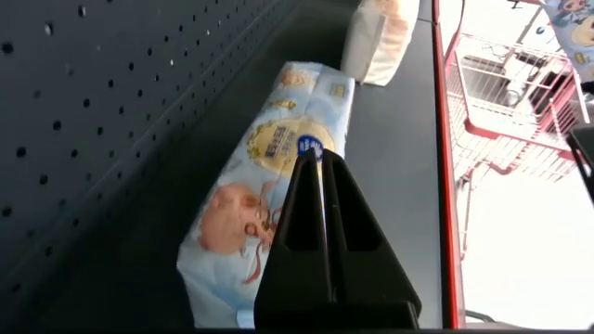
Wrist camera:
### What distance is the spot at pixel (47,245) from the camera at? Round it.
21cm

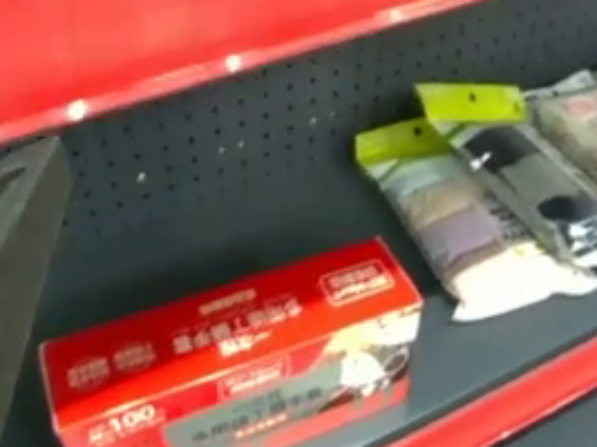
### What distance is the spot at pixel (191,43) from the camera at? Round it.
21cm

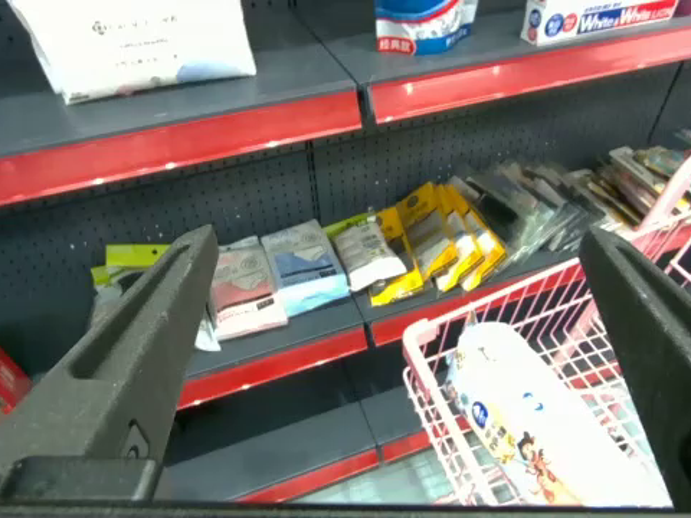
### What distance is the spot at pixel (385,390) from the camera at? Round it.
115cm

